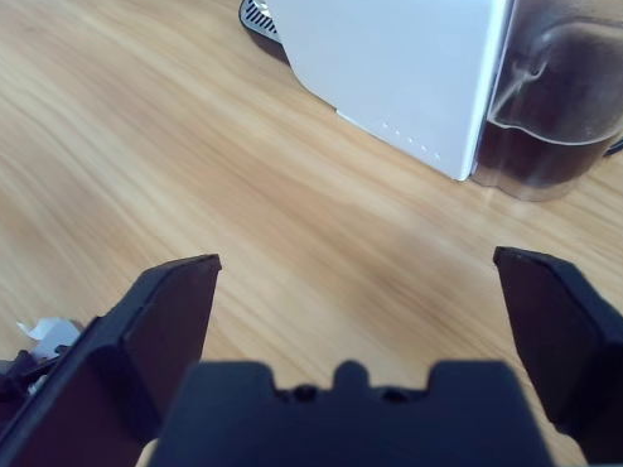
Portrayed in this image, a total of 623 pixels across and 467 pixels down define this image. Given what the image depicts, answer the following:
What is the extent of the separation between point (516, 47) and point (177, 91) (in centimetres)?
31.7

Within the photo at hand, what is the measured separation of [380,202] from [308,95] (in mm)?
125

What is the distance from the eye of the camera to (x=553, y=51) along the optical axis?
0.508ft

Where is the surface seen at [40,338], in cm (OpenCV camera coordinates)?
(-22.1, 8.7, 32.1)

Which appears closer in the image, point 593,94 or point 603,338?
point 603,338

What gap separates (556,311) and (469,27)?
0.139 metres

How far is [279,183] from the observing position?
0.321 metres

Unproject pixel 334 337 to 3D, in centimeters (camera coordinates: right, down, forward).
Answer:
(1.6, 7.4, 26.0)

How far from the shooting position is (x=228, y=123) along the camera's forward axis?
35.9 cm

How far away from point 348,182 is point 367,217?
0.116 ft

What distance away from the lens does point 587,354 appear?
6.9 centimetres

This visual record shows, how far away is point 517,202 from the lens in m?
0.261

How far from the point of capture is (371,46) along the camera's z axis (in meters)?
0.228

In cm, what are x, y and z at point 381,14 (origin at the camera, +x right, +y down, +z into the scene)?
(3.7, -11.2, 20.3)

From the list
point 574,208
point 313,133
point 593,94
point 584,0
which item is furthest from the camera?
point 313,133

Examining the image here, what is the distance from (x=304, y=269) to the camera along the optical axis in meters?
0.286

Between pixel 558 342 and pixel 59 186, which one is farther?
pixel 59 186

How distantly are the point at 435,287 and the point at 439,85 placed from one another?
0.418 feet

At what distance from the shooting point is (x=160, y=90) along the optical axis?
398mm

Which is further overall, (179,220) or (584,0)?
(179,220)

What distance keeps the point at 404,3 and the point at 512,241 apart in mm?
163

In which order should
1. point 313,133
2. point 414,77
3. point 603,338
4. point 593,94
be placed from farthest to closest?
point 313,133 > point 414,77 > point 593,94 > point 603,338

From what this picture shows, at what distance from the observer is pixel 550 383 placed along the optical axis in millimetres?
82
